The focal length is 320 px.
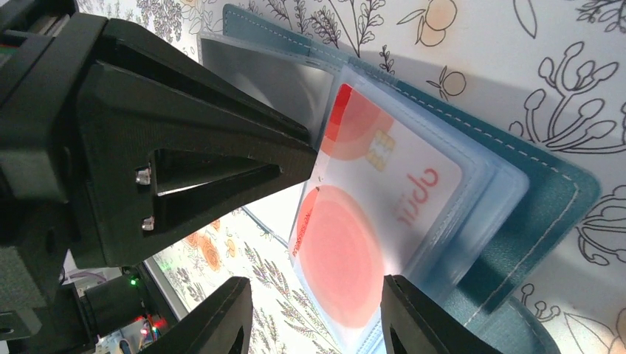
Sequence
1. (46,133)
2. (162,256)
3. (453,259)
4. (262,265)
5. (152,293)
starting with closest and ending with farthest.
(46,133), (453,259), (262,265), (162,256), (152,293)

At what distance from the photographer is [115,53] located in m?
0.097

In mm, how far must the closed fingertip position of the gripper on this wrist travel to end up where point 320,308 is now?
46

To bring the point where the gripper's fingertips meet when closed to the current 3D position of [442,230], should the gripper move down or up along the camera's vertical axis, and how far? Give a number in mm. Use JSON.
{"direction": "up", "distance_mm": 20}

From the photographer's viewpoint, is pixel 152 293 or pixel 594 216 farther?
pixel 152 293

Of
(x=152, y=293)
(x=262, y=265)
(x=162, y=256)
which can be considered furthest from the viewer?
(x=152, y=293)

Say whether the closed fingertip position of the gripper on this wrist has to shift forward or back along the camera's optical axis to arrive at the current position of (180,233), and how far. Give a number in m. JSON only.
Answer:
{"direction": "forward", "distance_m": 0.021}

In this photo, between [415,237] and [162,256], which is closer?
[415,237]

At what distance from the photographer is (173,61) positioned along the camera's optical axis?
10.5 centimetres

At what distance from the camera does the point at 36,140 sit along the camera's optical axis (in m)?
0.061

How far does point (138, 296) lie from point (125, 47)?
384 millimetres

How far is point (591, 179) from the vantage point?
7.5 cm

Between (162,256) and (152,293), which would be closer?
(162,256)

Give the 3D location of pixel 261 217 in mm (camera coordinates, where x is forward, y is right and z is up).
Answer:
(181, -30, -21)

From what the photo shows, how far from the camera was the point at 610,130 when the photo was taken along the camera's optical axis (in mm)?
71

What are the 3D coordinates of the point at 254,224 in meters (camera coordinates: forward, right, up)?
(0.195, -0.037, -0.028)

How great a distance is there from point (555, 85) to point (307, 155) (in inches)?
3.08

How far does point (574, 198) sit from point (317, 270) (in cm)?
9.0

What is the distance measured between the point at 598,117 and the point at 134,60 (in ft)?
0.416

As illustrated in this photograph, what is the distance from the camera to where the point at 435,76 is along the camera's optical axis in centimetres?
9.6

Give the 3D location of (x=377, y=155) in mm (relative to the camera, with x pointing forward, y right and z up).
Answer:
(99, 20, 7)

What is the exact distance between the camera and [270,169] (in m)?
0.127

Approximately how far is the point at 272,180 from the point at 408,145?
56 millimetres

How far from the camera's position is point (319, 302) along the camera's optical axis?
0.134 m

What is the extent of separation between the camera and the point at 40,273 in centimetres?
7.4

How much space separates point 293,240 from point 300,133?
4.9 cm

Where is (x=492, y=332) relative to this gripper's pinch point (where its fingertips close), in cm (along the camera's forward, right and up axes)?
(0.1, 5.3, -1.3)
